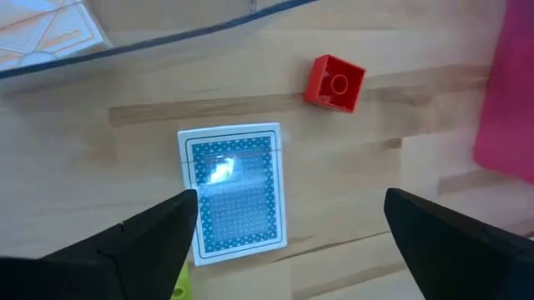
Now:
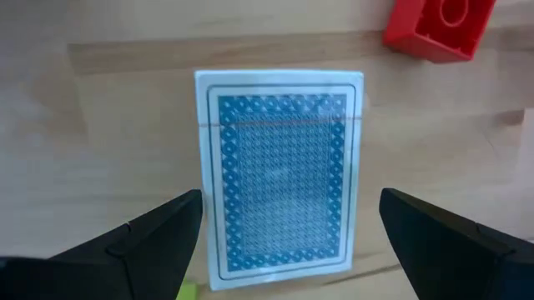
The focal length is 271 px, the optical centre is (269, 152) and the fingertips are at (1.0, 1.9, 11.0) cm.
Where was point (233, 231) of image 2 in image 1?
[206, 226]
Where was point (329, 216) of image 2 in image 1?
[268, 211]
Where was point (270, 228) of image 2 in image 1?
[230, 222]
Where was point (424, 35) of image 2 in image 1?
[323, 100]
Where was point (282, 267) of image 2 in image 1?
[241, 247]
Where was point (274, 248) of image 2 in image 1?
[234, 235]
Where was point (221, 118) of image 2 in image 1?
[194, 157]
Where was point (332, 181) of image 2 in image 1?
[267, 189]
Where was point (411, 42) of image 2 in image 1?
[317, 102]
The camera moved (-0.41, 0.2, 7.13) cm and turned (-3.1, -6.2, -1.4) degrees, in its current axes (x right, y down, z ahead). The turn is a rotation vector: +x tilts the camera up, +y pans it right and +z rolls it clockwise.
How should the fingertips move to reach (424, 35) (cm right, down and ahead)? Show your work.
Same point in image 1: (323, 100)
Lens distortion: small
Without the rotation = (323, 100) rotated by (3.1, 6.2, 1.4) degrees = (357, 85)
Parallax in x = 357 - 424 = -67 px
Pixels from centre = 357 - 269 = 88 px
Depth = (focal length * move right - pixels from centre * move ahead) / parallax = (271 * (-0.41) - 88 * 7.13) / (-67) = (-111.11 - 627.44) / (-67) = -738.55 / (-67) = 11.0 cm
Right of the camera = (x - centre x) * depth / focal length = (424 - 269) * 11.0 / 271 = 6.3 cm
Down from the camera = (y - centre y) * depth / focal length = (35 - 152) * 11.0 / 271 = -4.7 cm
Offset = (right, down, depth) - fingertips = (6.3, -4.7, 11.0) - (1.0, 1.9, 11.0) = (5.3, -6.6, 0.0) cm
Would the fingertips close on that exact spot? no
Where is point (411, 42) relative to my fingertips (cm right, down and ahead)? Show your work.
Same point in image 1: (317, 102)
Lens distortion: small
Without the rotation = (317, 102) rotated by (3.1, 6.2, 1.4) degrees = (350, 87)
Parallax in x = 350 - 411 = -61 px
Pixels from centre = 350 - 269 = 81 px
Depth = (focal length * move right - pixels from centre * move ahead) / parallax = (271 * (-0.41) - 81 * 7.13) / (-61) = (-111.11 - 577.53) / (-61) = -688.64 / (-61) = 11.3 cm
Right of the camera = (x - centre x) * depth / focal length = (411 - 269) * 11.3 / 271 = 5.9 cm
Down from the camera = (y - centre y) * depth / focal length = (42 - 152) * 11.3 / 271 = -4.6 cm
Offset = (right, down, depth) - fingertips = (5.9, -4.6, 11.3) - (1.0, 1.9, 11.0) = (4.9, -6.5, 0.3) cm
Would the fingertips close on that exact spot? no
